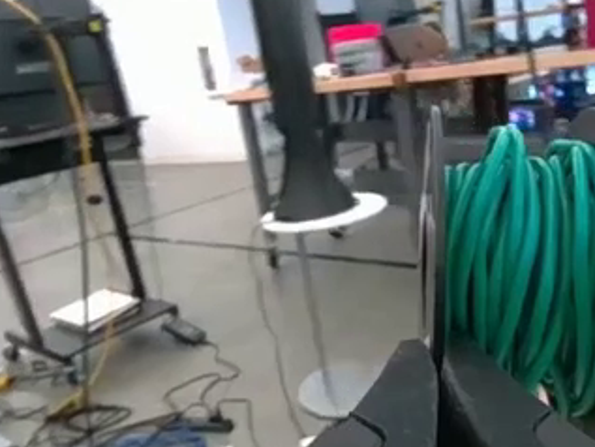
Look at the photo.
Of the spot at column 92, row 399 and the spool located at column 535, row 277, the one with the larger depth is the spot at column 92, row 399.
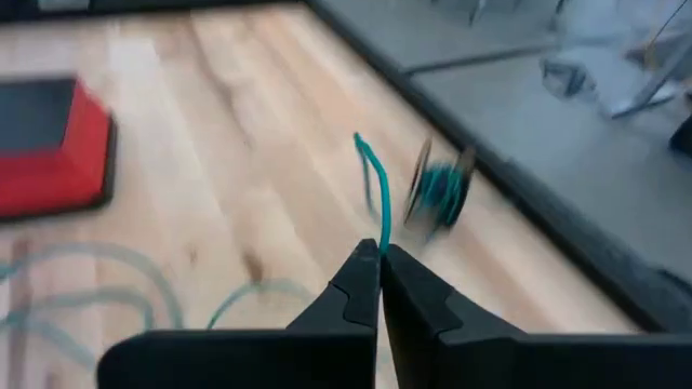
Of the spot at column 461, row 76 and the spot at column 188, row 228, the one with the larger depth is the spot at column 461, row 76.
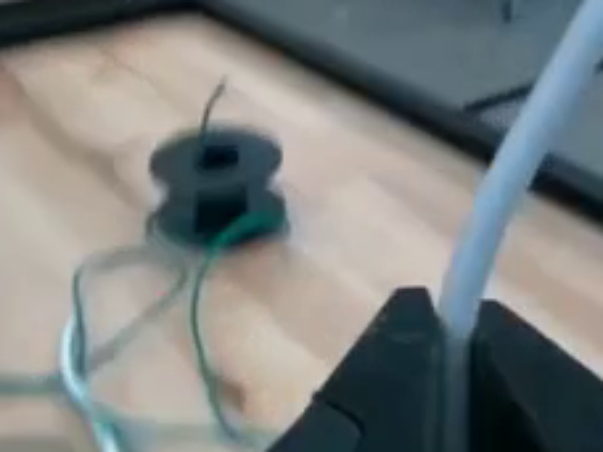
Of the spot at column 40, row 196 and the spot at column 334, row 14, the one with the larger depth is the spot at column 334, row 14.
